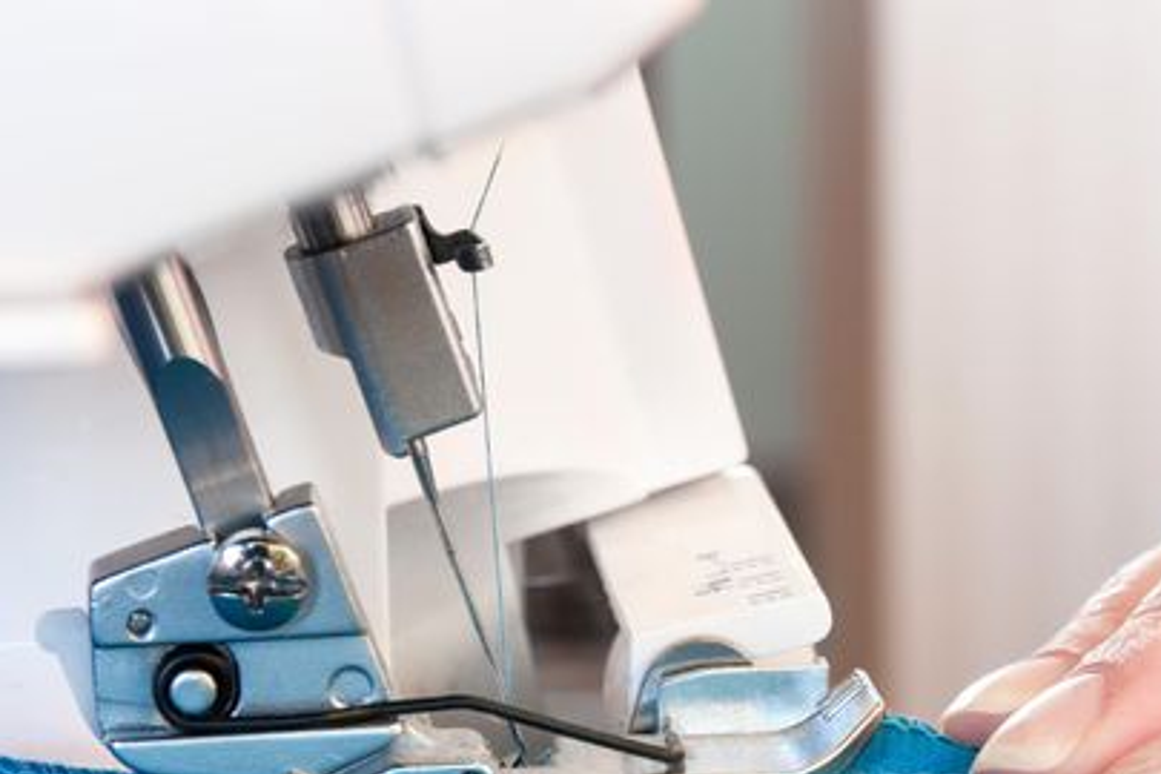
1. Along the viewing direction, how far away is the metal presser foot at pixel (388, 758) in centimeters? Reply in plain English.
Estimated at 24.7 cm.
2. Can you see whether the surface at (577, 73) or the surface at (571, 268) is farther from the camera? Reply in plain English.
The surface at (571, 268), it's more distant.
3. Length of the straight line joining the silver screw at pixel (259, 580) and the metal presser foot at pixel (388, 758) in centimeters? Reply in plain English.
They're about 1.4 cm apart.
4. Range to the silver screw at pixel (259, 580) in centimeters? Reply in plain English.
About 24.4 cm from the camera.
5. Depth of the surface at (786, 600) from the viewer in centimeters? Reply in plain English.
Estimated at 26.2 cm.
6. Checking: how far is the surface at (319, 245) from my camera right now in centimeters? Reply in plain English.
It's about 23.9 cm away.
